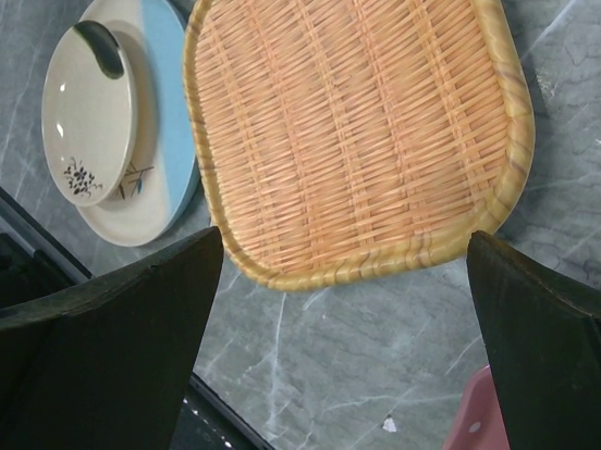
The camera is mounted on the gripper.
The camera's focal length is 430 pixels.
Verify: TCP axis passes within 3 cm of the woven tray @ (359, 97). Yes or no? Answer: yes
From the fingertips, how far forward (along the gripper axis) is the woven tray? Answer: 9.8 cm
